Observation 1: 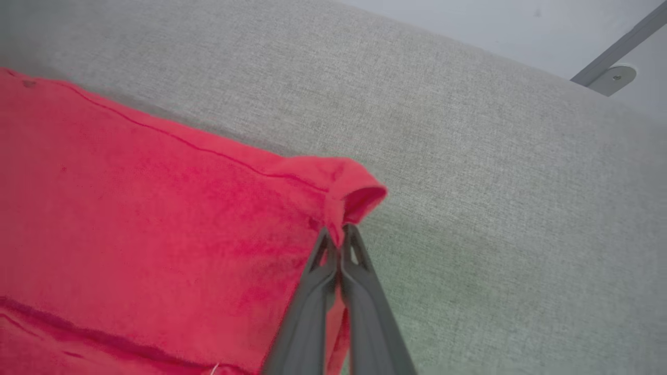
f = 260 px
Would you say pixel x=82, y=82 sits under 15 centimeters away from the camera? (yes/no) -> No.
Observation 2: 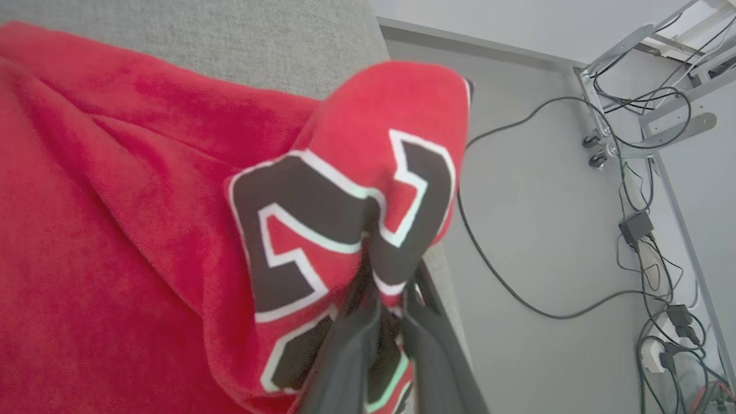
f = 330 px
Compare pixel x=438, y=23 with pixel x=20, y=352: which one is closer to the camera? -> pixel x=20, y=352
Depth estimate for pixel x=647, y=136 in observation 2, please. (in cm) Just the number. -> 105.7
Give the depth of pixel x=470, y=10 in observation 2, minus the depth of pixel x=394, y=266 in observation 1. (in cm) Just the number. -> 52.9
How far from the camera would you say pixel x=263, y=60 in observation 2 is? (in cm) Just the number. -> 19.4
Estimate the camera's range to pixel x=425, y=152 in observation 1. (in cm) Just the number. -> 17.9
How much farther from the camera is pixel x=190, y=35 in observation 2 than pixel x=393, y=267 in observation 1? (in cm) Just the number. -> 3.4
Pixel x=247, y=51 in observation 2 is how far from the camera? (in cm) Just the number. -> 19.5
